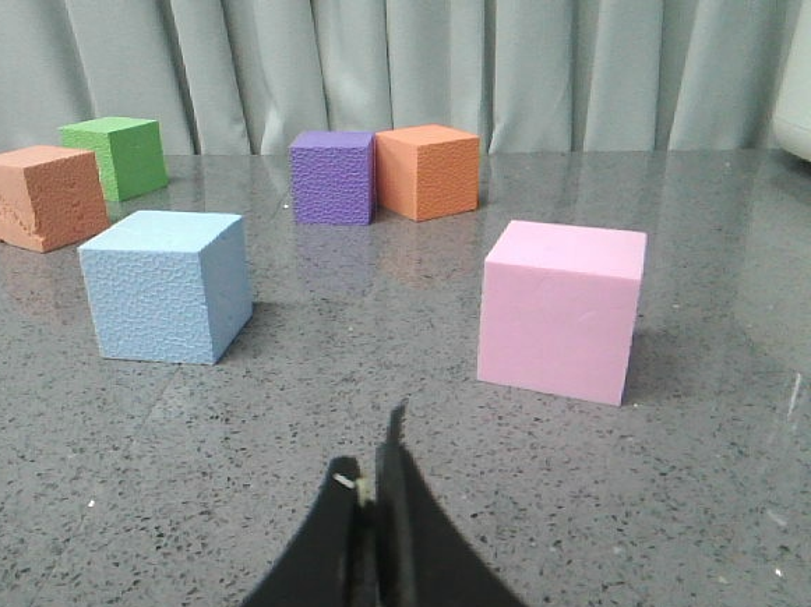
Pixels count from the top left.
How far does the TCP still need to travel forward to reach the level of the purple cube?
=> 42.3 cm
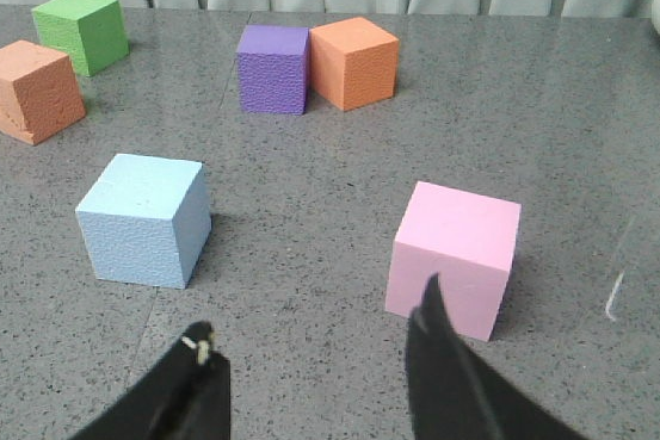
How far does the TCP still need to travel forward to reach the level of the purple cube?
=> 42.5 cm
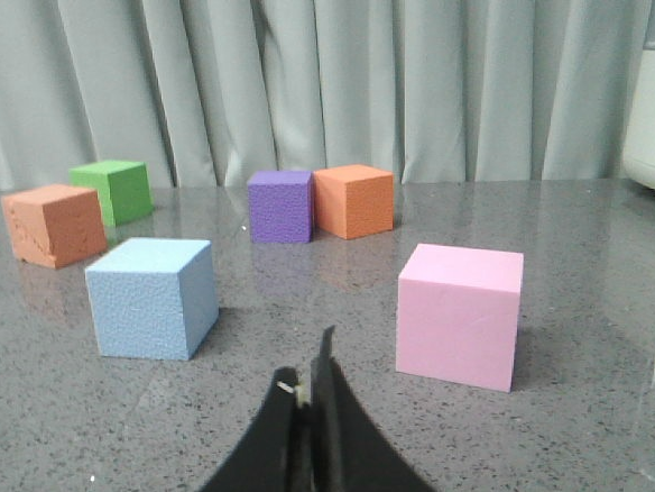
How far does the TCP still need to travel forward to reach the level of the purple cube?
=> 42.1 cm
